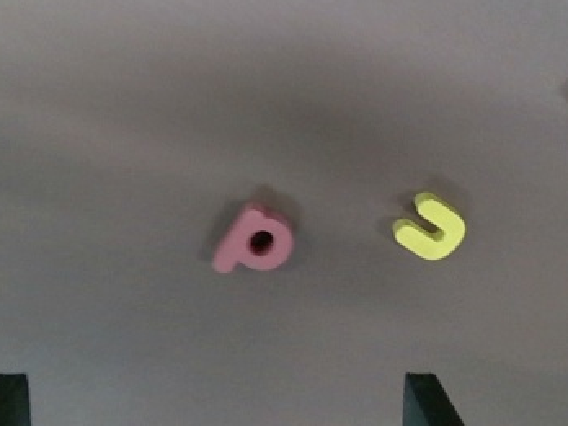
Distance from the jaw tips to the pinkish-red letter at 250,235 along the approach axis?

3.7 in

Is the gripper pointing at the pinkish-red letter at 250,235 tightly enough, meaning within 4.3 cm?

yes

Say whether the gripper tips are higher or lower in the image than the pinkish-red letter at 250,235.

lower

